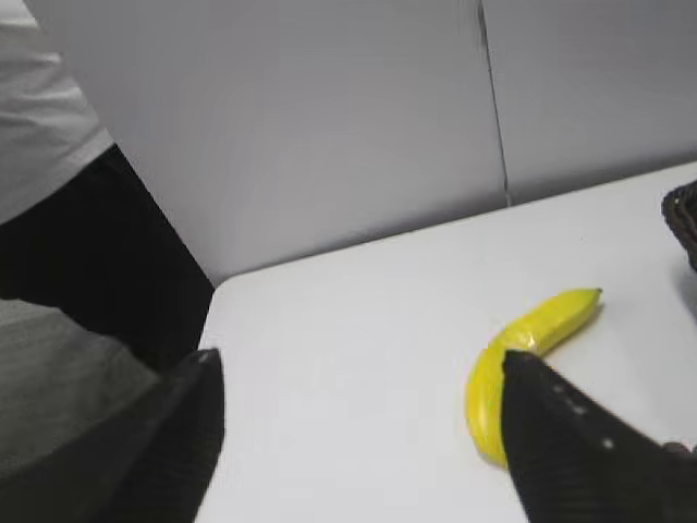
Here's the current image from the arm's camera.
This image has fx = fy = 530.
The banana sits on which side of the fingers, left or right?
Right

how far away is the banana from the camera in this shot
17.2 inches

